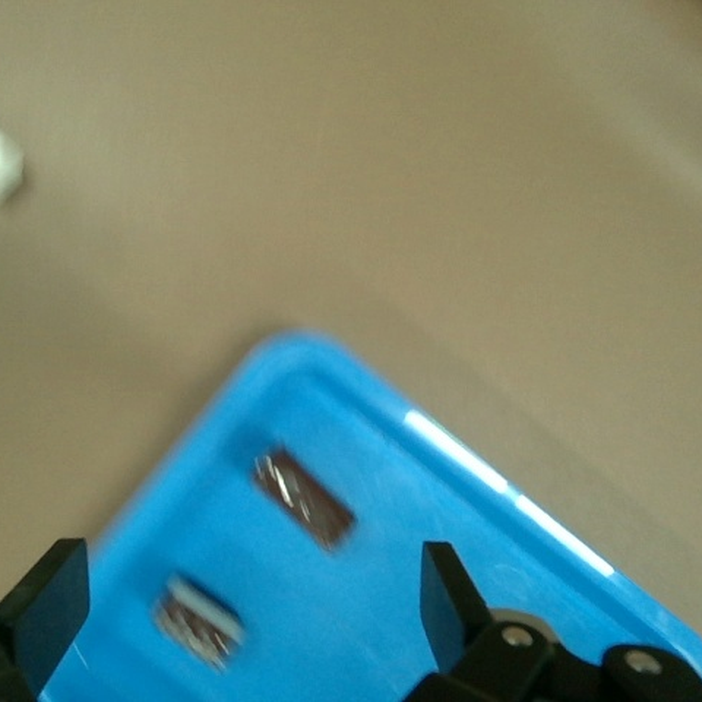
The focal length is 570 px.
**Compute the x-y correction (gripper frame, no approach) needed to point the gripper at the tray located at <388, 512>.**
It's 7 centimetres right and 5 centimetres down in the gripper's frame.

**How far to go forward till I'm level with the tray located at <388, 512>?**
17 centimetres or so.

